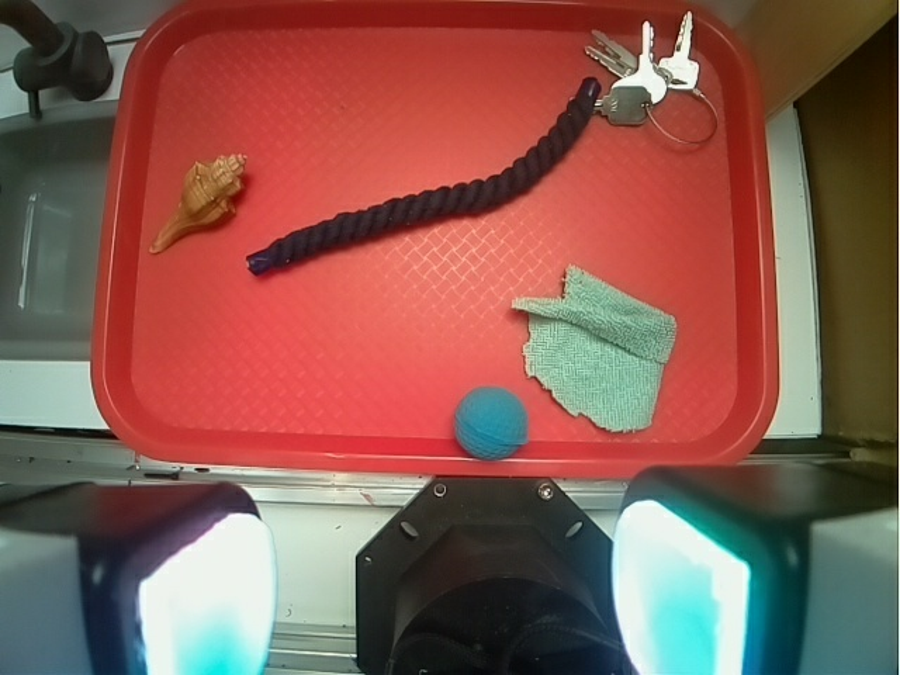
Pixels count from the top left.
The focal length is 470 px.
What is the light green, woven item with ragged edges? It is a torn piece of cloth.
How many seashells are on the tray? Just one
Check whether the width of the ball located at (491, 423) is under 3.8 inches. Yes.
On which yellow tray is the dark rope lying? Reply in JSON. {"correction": "The tray is red, not yellow.", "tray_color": "red"}
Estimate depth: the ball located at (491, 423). 9.7 inches.
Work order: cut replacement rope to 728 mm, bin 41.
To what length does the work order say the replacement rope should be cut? 728 mm
